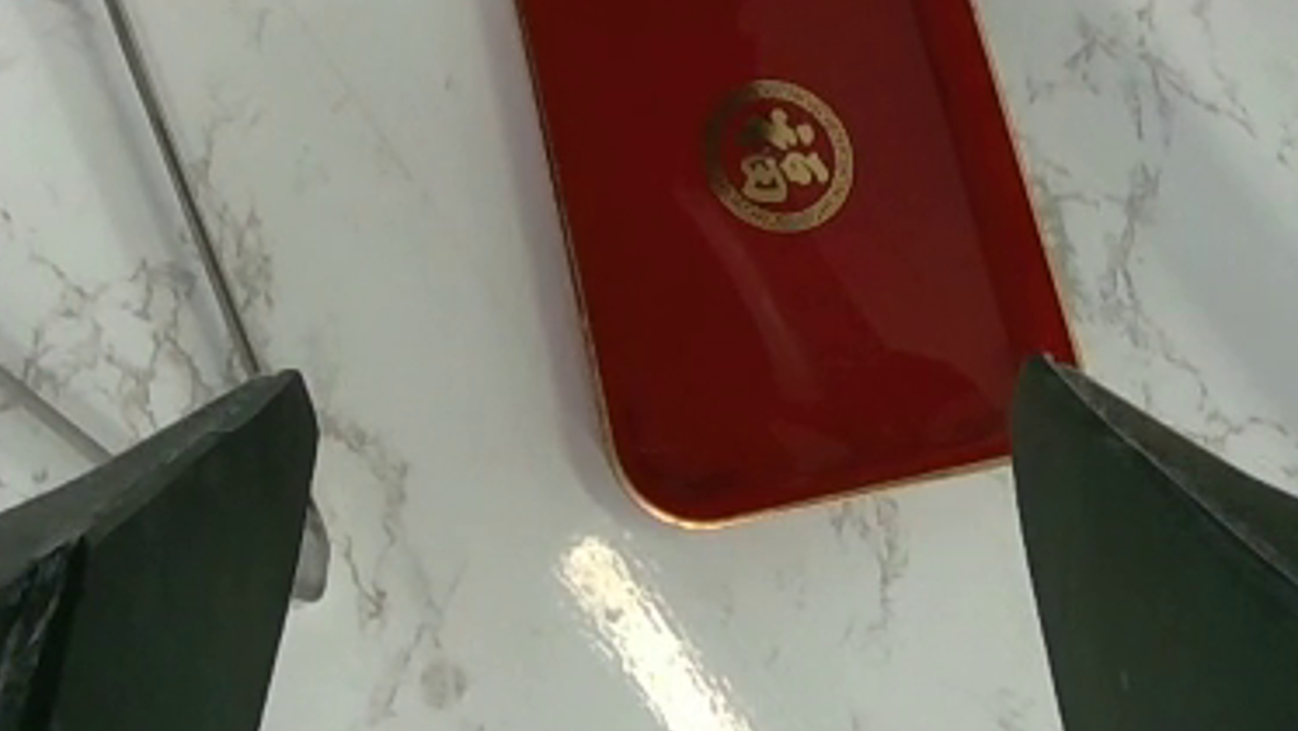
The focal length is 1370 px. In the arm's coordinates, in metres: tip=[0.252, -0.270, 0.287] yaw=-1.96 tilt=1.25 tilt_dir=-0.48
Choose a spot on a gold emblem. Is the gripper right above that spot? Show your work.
Gold emblem: pixel (777, 144)
Where the gripper would land: (426, 623)
Error right in the picture: about 0.111 m
Error up in the picture: about 0.162 m
Picture right, in the arm's axes = (cos(yaw), sin(yaw)) = (cos(-1.96), sin(-1.96)) = (-0.379, -0.925)
Picture up, in the arm's axes = (-sin(yaw), cos(yaw)) = (0.925, -0.379)
Move = error right * picture right + error up * picture up = 0.111 * (-0.379, -0.925) + 0.162 * (0.925, -0.379) = (0.108, -0.164) m
Target = tip + move = (0.252, -0.270) + (0.108, -0.164) = (0.360, -0.434) m
Length of the move = sqrt(0.108^2 + (-0.164)^2) = 0.196 m
Lined up (within 0.02 m)? 0.196 >= 0.02, so no
